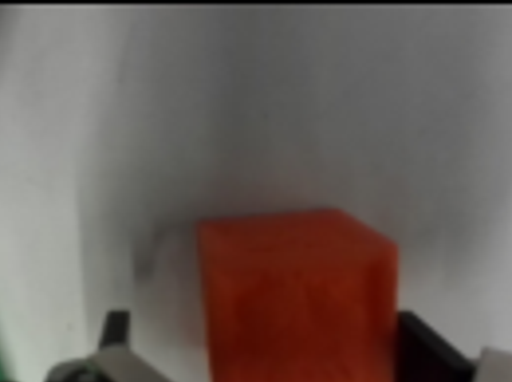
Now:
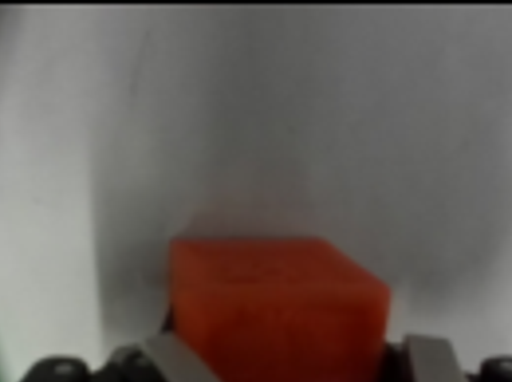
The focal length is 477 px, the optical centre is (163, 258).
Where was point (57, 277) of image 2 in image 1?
[47, 253]
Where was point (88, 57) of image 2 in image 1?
[76, 51]
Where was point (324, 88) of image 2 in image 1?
[290, 83]
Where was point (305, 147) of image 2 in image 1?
[273, 137]
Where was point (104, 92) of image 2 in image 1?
[91, 84]
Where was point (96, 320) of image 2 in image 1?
[83, 293]
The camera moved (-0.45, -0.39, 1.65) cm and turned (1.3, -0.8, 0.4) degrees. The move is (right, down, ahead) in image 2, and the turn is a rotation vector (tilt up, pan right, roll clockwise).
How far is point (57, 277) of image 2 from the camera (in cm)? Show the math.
Match in image 1: (47, 253)
Lens distortion: small
Corrected for the turn = (47, 253) rotated by (-1.3, 0.8, -0.4) degrees = (54, 265)
Shift in y = 265 - 277 = -12 px
Pixels from centre = 265 - 258 = 7 px
Depth = (focal length * move down - pixels from centre * move ahead) / shift = (477 * (-0.39) - 7 * 1.65) / (-12) = (-186.03 - 11.55) / (-12) = -197.58 / (-12) = 16.5 cm
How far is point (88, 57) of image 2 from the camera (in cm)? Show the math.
Match in image 1: (76, 51)
Lens distortion: small
Corrected for the turn = (76, 51) rotated by (-1.3, 0.8, -0.4) degrees = (82, 65)
Shift in y = 65 - 57 = 8 px, too small to triangulate
Depth: about 14.9 cm
